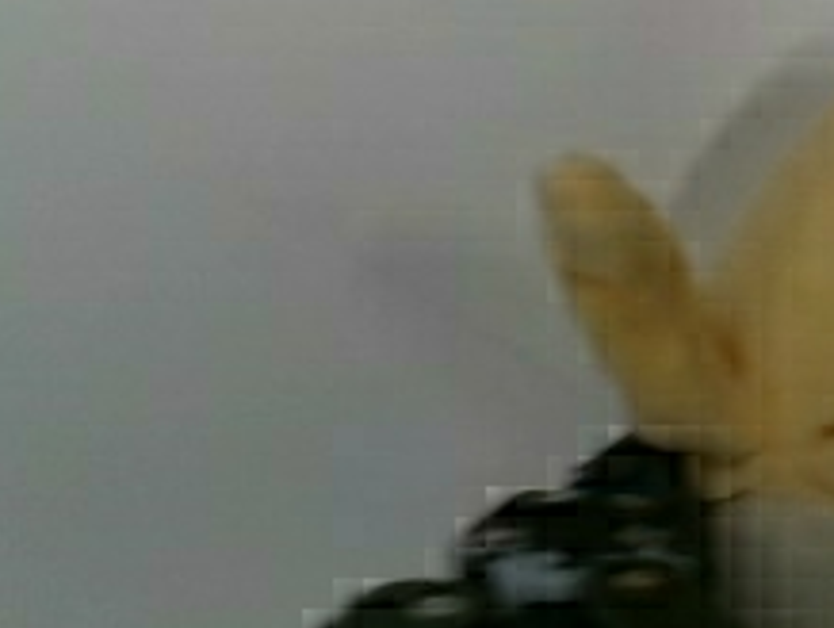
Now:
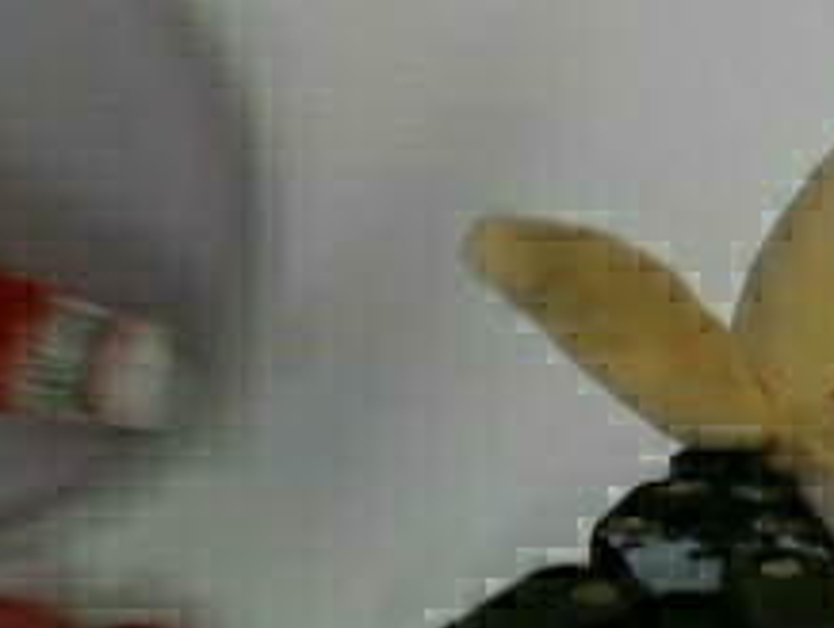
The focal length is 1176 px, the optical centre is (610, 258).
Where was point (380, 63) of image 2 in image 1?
out of view
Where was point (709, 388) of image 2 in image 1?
moved
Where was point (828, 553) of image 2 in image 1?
on the gripper
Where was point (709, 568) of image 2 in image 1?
on the gripper
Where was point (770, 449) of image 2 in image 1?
on the gripper
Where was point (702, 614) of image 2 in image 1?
on the gripper
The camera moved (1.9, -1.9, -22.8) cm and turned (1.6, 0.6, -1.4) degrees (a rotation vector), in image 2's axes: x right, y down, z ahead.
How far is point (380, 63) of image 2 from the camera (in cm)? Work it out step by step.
Same point in image 1: out of view, so can't triangulate
Depth ≈ 39.3 cm
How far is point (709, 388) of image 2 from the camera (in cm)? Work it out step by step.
Same point in image 1: it moved, so can't triangulate
Depth ≈ 16.5 cm
